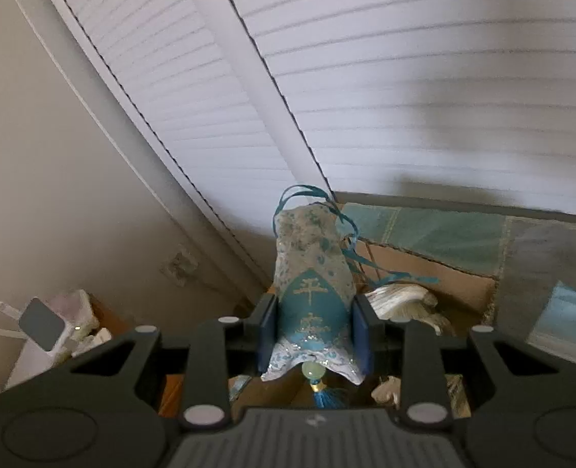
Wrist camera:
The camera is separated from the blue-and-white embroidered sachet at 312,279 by 142 mm.
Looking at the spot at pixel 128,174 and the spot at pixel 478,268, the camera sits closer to the spot at pixel 478,268.
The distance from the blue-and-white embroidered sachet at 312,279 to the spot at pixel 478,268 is 228 mm.
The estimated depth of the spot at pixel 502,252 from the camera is 301 mm.
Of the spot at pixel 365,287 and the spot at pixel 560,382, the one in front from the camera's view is the spot at pixel 560,382.
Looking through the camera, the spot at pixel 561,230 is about 282 mm away.
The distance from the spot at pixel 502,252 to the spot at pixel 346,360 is 242 mm.
